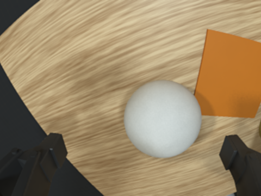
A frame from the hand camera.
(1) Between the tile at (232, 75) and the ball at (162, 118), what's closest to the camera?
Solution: The ball.
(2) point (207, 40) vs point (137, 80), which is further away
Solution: Point (137, 80).
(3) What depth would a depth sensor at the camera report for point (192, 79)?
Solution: Roughly 16.3 centimetres.
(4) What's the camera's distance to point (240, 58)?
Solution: Roughly 14.5 centimetres.
